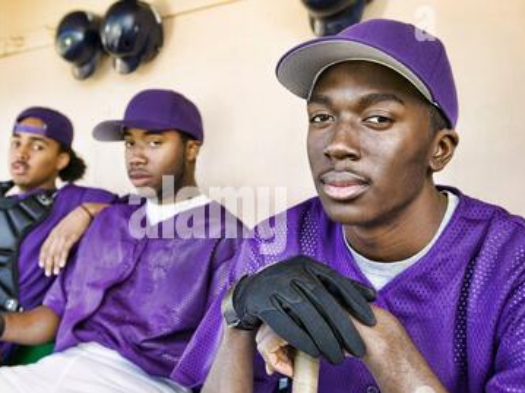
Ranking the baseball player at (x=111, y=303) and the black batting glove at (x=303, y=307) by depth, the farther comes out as the baseball player.
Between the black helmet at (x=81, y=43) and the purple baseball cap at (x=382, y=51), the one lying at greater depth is the black helmet.
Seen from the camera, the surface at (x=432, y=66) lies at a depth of 3.7 feet.
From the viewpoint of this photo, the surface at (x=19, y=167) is 7.0 feet away.
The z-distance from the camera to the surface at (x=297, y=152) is 7.2 feet.
